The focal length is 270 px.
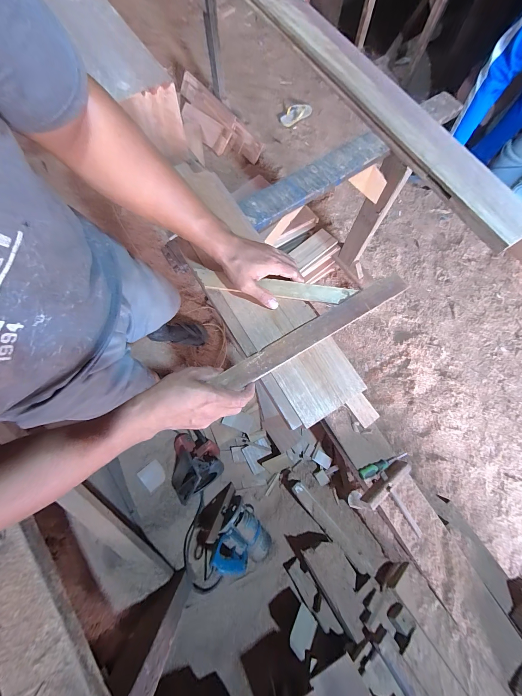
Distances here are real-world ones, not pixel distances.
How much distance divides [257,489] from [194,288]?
1.00 meters

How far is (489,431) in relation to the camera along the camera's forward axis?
1.20 m

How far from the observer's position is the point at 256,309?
0.48 m

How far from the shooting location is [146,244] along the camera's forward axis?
145.1cm

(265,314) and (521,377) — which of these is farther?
(521,377)

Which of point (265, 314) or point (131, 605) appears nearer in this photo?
point (265, 314)

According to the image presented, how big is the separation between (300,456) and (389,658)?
0.58 m

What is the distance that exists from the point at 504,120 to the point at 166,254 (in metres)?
1.81

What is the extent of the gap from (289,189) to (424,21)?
1706 mm

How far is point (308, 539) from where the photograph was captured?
988 millimetres

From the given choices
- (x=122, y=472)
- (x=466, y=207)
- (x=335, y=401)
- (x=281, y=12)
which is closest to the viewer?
(x=335, y=401)

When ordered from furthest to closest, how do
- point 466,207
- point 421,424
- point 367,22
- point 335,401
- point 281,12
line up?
point 367,22, point 421,424, point 281,12, point 466,207, point 335,401

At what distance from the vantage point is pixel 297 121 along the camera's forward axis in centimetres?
172.4

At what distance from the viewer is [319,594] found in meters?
0.91

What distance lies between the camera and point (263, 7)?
0.78 metres

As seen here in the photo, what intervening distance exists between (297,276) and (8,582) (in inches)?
29.02

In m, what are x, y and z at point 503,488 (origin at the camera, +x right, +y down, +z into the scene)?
(1.039, 0.601, 1.138)

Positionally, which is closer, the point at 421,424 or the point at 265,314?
the point at 265,314

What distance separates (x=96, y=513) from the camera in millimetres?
790

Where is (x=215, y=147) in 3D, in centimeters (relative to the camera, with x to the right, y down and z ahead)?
(-27.5, -121.8, 161.0)

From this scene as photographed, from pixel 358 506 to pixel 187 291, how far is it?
47.34 inches

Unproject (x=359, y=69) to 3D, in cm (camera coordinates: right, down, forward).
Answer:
(27.1, -76.4, 72.9)

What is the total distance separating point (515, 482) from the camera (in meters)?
1.14
